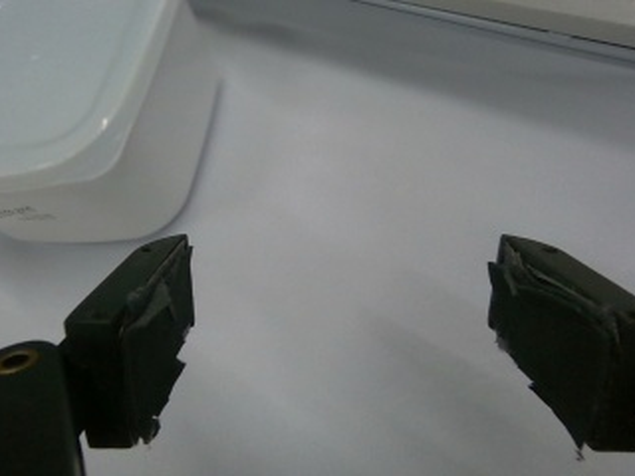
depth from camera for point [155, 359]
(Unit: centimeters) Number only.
7.6

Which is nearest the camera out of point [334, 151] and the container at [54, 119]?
container at [54, 119]

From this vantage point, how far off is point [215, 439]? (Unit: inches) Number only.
5.9

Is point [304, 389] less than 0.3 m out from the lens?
yep

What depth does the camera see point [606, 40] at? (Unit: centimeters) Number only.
18.1

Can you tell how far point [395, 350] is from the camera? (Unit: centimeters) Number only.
15.2

